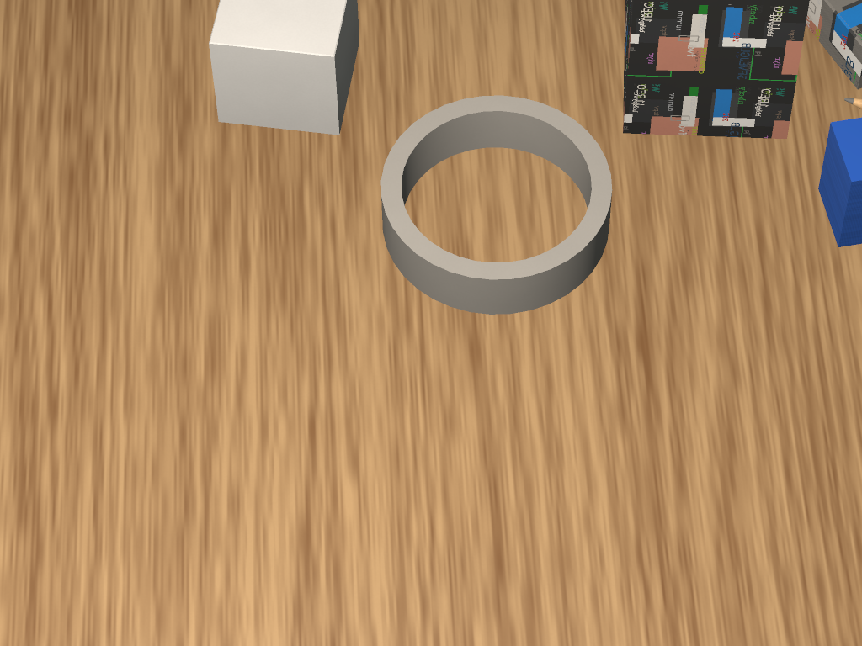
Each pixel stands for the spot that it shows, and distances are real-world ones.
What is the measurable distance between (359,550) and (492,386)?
8.9 cm

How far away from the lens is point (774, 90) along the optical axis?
1056 mm

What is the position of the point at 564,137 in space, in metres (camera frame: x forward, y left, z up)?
(1.057, -0.054, 0.075)

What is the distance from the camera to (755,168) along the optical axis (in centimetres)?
107.4

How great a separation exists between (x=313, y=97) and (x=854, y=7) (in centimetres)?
22.9

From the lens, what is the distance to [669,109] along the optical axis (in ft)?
3.51

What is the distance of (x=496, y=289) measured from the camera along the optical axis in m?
1.02

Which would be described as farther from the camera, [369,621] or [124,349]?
[124,349]

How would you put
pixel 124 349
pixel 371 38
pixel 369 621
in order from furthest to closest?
pixel 371 38
pixel 124 349
pixel 369 621

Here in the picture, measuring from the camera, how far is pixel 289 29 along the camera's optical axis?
1.05 meters

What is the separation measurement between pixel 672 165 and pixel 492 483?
0.17 meters

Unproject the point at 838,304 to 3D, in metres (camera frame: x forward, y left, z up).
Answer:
(1.036, -0.162, 0.008)

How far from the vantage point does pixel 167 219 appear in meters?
1.06

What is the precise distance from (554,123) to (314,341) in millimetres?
134

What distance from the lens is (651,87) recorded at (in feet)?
3.47

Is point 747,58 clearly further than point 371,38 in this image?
No

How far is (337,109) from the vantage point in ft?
3.52

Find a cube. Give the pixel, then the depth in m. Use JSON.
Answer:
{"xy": [284, 62], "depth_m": 1.052}
